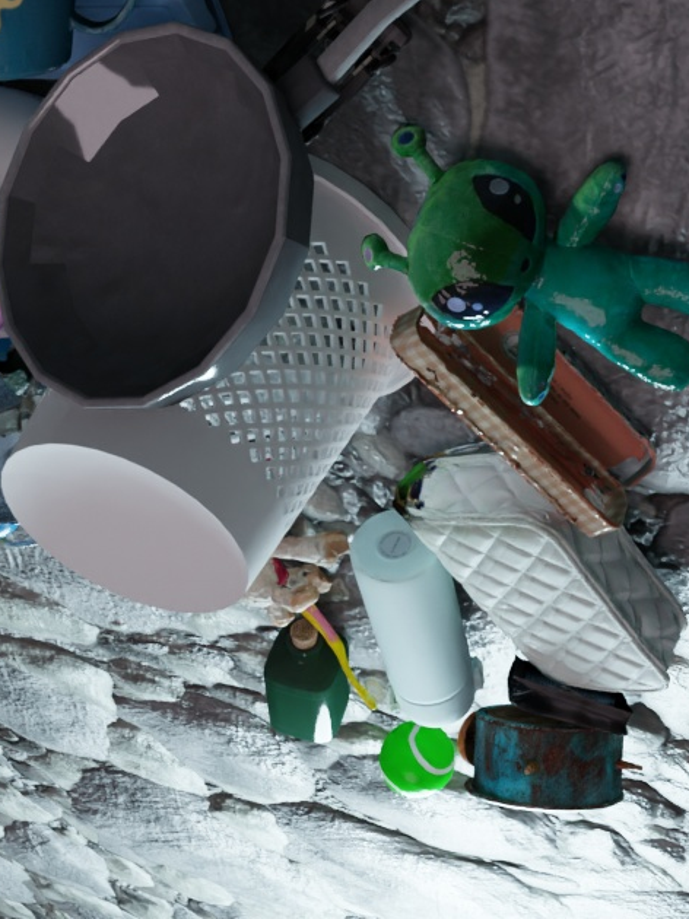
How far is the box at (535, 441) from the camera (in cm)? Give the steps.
Opposite edges: (401, 315), (624, 523)
Actual size across the view ~ 17.4 cm
Size in pixels = sqrt((624 - 401)**2 + (523 - 315)**2) = 305 px
Focal length ~ 1340 px
Depth = focal length * actual size / size in pixels = 1340 * 17.4 / 305 = 76.4 cm
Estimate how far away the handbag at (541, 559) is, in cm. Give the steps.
Opposite edges: (444, 455), (655, 691)
Actual size across the view ~ 20.8 cm
Size in pixels = sqrt((655 - 444)**2 + (691 - 455)**2) = 317 px
Depth = focal length * actual size / size in pixels = 1340 * 20.8 / 317 = 87.9 cm
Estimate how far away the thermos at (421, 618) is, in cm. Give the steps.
Opposite edges: (383, 511), (451, 726)
Actual size across the view ~ 16.6 cm
Size in pixels = sqrt((451 - 383)**2 + (726 - 511)**2) = 225 px
Depth = focal length * actual size / size in pixels = 1340 * 16.6 / 225 = 98.9 cm
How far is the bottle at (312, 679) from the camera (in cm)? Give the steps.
Opposite edges: (304, 616), (304, 740)
Actual size across the view ~ 10.1 cm
Size in pixels = 740 - 616 = 124 px
Depth = focal length * actual size / size in pixels = 1340 * 10.1 / 124 = 109.1 cm
